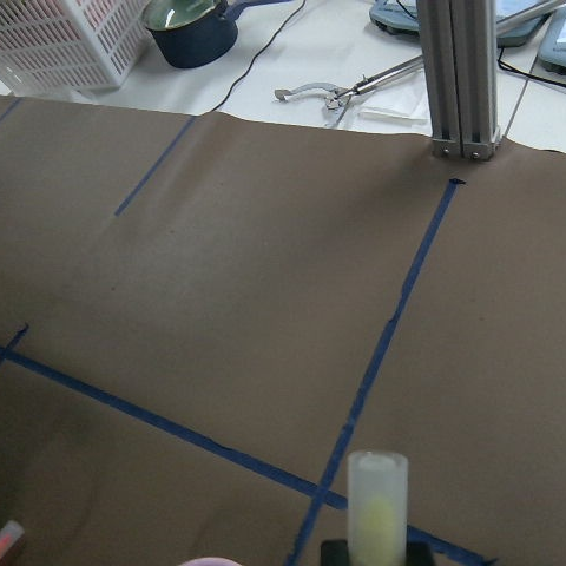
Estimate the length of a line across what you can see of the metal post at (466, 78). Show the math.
True size ≈ 6.3 cm
Opposite edges: (427, 80), (494, 78)
Size in the image = √((494 − 427)² + (80 − 78)²) = 67 px
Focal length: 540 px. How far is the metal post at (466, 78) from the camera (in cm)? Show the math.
Distance from the camera = focal length × true size ÷ size in the image = 540 × 6.3 ÷ 67 = 50.8 cm
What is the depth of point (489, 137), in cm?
55.1
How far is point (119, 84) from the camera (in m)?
1.078
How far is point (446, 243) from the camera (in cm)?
53.3
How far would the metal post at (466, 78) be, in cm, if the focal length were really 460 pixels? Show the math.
Distance from the camera = focal length × true size ÷ size in the image = 460 × 6.3 ÷ 67 = 43.3 cm
